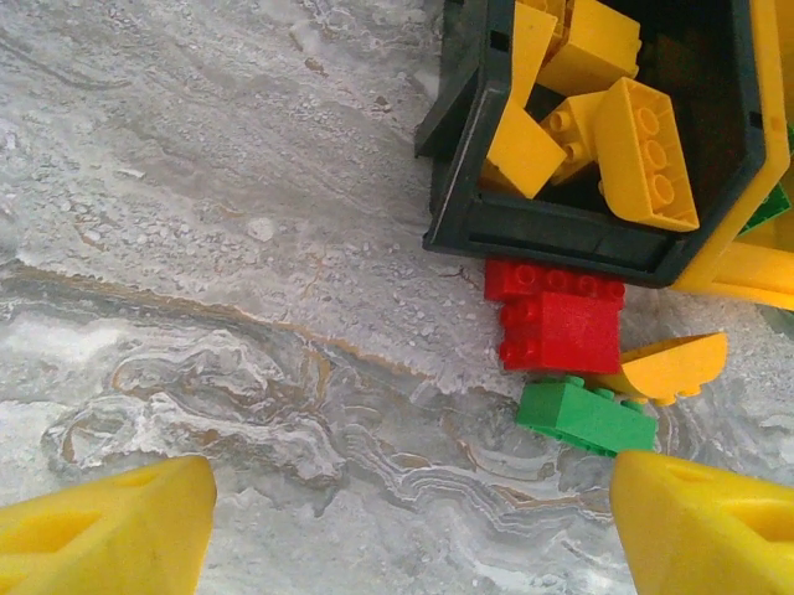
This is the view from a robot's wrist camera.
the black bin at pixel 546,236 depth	19.8 cm
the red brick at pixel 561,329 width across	3.2 cm
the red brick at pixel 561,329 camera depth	20.1 cm
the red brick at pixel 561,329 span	4.8 cm
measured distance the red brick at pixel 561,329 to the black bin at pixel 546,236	3.9 cm
